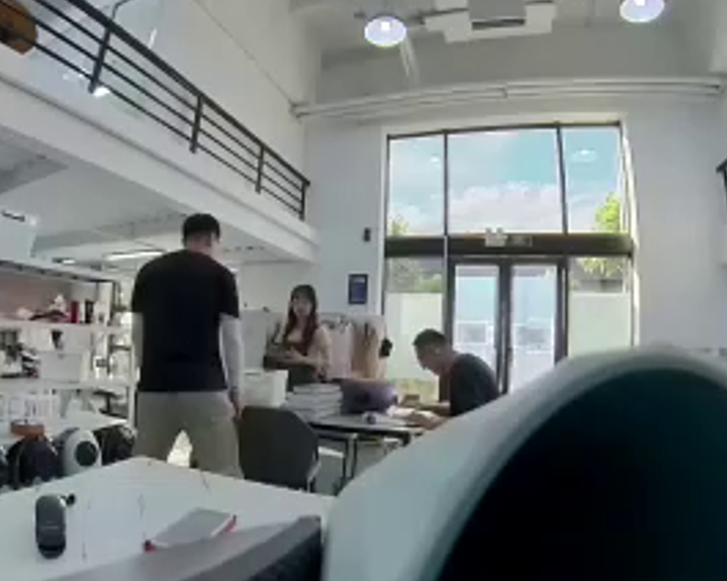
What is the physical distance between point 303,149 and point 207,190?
3049 mm

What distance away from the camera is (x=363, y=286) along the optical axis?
593.0 cm

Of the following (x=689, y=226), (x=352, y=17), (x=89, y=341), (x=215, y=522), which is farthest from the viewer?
(x=352, y=17)

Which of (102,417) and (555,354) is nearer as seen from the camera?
(102,417)

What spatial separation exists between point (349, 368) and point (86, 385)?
3.48 meters

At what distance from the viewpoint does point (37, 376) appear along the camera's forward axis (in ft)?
7.86

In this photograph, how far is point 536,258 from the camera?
5.56 meters

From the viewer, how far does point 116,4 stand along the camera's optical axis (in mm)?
4128

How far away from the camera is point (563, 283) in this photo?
5427 millimetres

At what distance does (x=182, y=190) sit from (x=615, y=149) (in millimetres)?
5741

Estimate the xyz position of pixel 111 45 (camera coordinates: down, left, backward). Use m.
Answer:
(-2.216, 2.164, -2.985)

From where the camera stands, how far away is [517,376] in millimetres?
5436

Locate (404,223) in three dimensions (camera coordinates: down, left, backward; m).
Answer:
(-0.995, -0.611, -6.101)

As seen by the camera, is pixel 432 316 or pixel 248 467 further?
pixel 432 316

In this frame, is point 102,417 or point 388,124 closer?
point 102,417

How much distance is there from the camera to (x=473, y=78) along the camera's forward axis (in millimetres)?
5603

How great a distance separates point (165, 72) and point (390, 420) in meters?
3.73

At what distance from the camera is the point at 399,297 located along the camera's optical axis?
5.95m

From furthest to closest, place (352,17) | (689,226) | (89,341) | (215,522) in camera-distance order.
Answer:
(352,17)
(689,226)
(89,341)
(215,522)

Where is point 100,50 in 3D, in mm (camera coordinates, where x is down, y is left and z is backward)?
(-2015, 2099, -2753)

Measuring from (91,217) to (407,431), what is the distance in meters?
4.78

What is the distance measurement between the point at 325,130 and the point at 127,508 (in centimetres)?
653.4

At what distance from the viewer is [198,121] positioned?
13.187 ft
